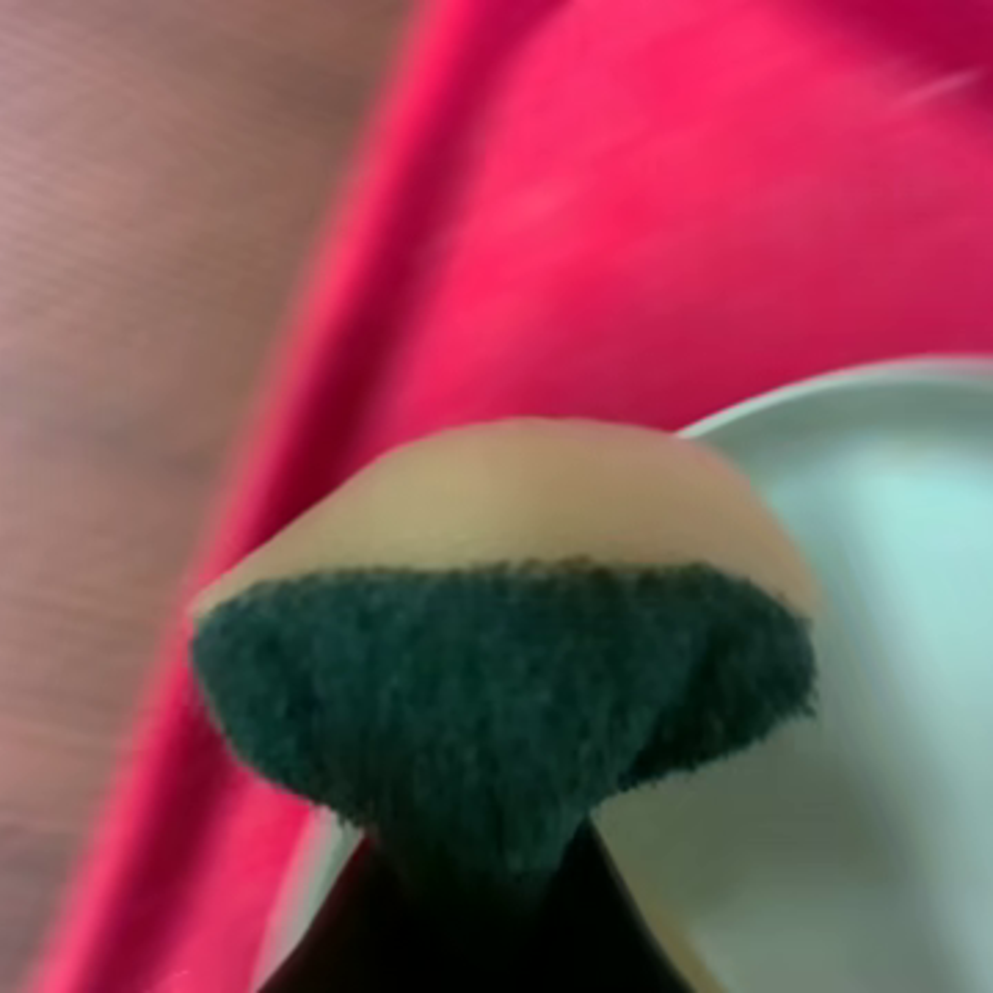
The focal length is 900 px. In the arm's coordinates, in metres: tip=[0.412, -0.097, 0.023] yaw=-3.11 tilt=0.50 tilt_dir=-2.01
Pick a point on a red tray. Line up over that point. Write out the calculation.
Red tray: pixel (710, 197)
Spot straight below the gripper: (478, 816)
Offset right in the picture ≈ 0.041 m
Offset up in the picture ≈ 0.078 m
Picture right, in the arm's axes = (cos(yaw), sin(yaw)) = (cos(-3.11), sin(-3.11)) = (-1.000, -0.032)
Picture up, in the arm's axes = (-sin(yaw), cos(yaw)) = (0.032, -1.000)
Move = offset right * picture right + offset up * picture up = 0.041 * (-1.000, -0.032) + 0.078 * (0.032, -1.000) = (-0.039, -0.079) m
New position = tip + move = (0.412, -0.097) + (-0.039, -0.079) = (0.373, -0.176) m
Length of the move = sqrt((-0.039)^2 + (-0.079)^2) = 0.088 m
Already lined up (within 0.02 m)? 0.088 >= 0.02, so no
